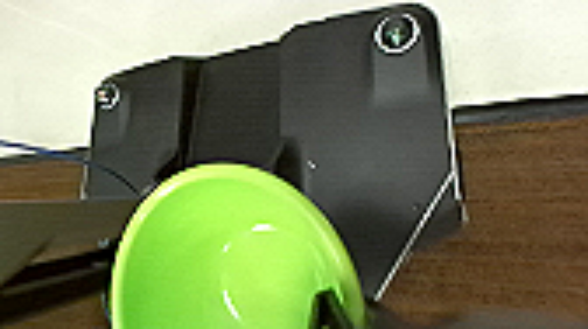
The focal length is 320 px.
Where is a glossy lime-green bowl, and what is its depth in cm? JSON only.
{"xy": [232, 253], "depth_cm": 17.9}
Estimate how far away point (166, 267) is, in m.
0.17
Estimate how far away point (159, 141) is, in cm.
55.7
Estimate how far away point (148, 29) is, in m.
0.92
